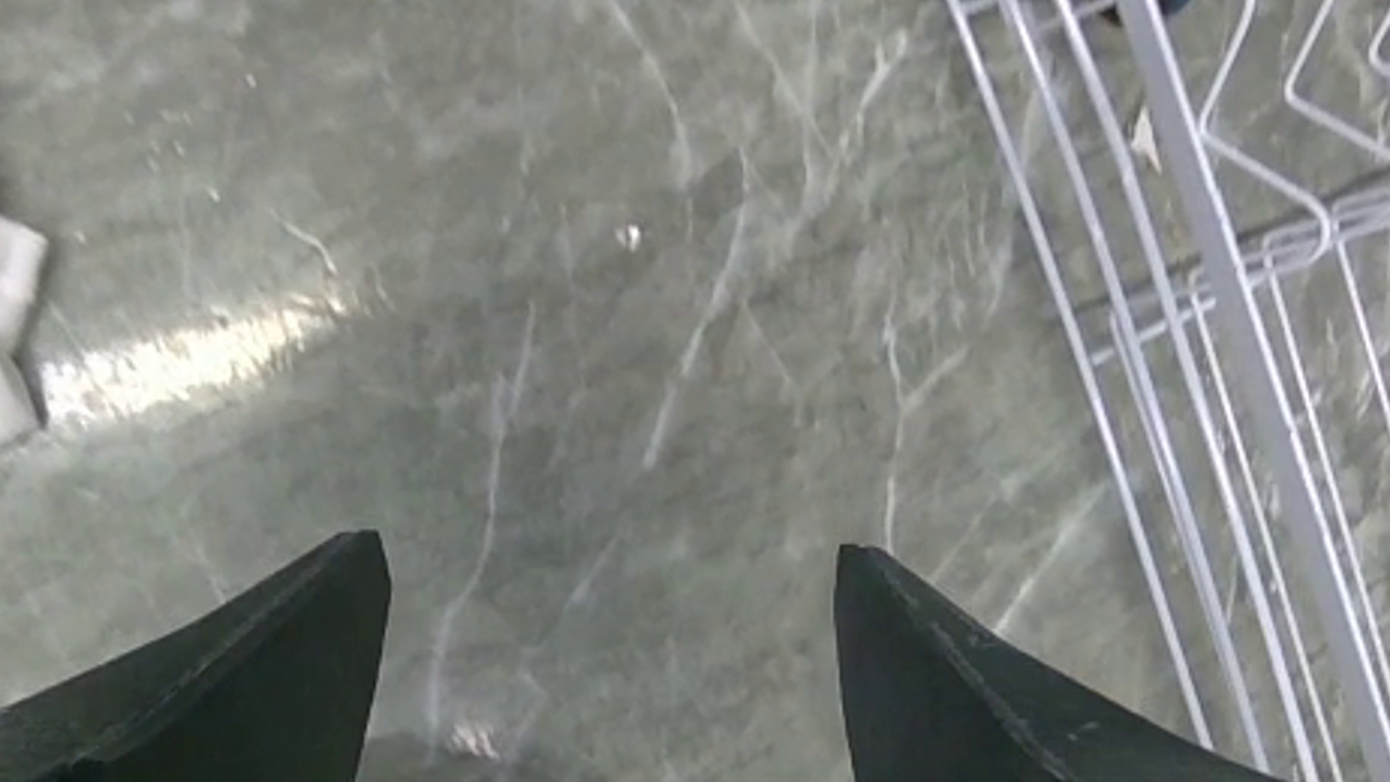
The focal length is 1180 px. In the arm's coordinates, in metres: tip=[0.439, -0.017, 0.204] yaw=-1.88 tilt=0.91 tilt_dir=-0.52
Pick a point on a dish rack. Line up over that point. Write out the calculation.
Dish rack: at (1325, 200)
Spot straight below the gripper: (466, 493)
Gap right in the image: about 0.293 m
Gap up in the image: about 0.102 m
Image right, in the arm's axes = (cos(yaw), sin(yaw)) = (cos(-1.88), sin(-1.88)) = (-0.304, -0.953)
Image up, in the arm's axes = (-sin(yaw), cos(yaw)) = (0.953, -0.304)
Move = gap right * image right + gap up * image up = 0.293 * (-0.304, -0.953) + 0.102 * (0.953, -0.304) = (0.008, -0.310) m
Target = tip + move = (0.439, -0.017) + (0.008, -0.310) = (0.447, -0.327) m
Distance to move = sqrt(0.008^2 + (-0.310)^2) = 0.310 m
Lined up before the move (within 0.02 m)? 0.310 >= 0.02, so no
